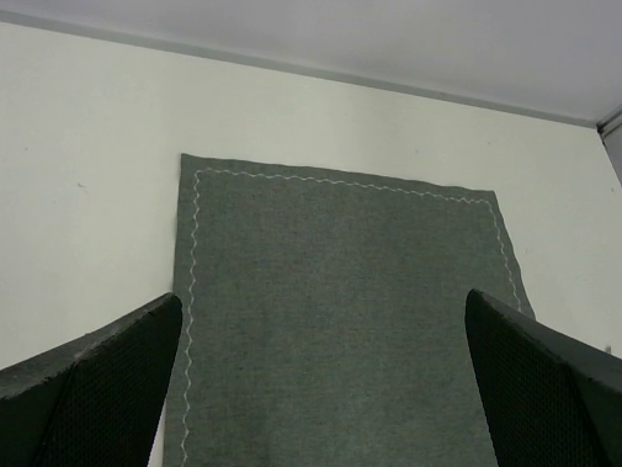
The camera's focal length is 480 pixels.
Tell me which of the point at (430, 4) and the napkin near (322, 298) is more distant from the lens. The point at (430, 4) lies farther out.
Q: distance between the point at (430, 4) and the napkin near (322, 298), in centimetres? Roughly 43.7 centimetres.
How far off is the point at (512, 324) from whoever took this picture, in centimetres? The point at (512, 324) sits about 10.6 centimetres away.
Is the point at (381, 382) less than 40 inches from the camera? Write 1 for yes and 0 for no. 1
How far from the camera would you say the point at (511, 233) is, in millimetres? I'd say 723 millimetres.
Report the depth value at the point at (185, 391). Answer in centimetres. I'd estimate 48.1 centimetres.
